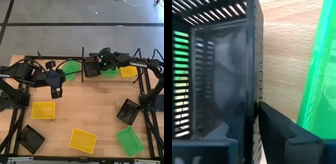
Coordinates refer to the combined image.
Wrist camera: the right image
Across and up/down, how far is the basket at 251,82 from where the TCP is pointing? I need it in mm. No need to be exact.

left: 3; up: 23

